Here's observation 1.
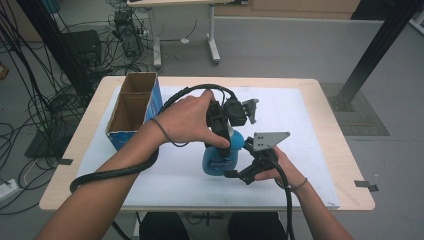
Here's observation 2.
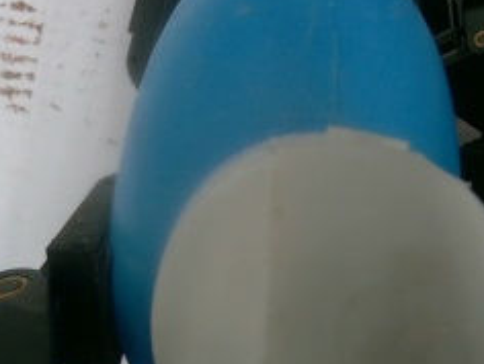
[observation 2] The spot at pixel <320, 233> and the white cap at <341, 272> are 0.6 cm apart.
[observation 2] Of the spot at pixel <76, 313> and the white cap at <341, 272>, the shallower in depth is the white cap at <341, 272>.
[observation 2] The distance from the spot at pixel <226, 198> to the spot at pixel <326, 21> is 3.6 cm.
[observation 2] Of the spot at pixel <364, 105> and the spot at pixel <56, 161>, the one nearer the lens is the spot at pixel <364, 105>.
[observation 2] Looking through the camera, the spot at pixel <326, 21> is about 7.7 cm away.
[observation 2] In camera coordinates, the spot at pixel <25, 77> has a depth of 28.1 cm.
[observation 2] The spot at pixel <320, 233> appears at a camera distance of 6.1 cm.
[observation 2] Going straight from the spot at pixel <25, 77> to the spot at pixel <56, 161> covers 5.8 cm.
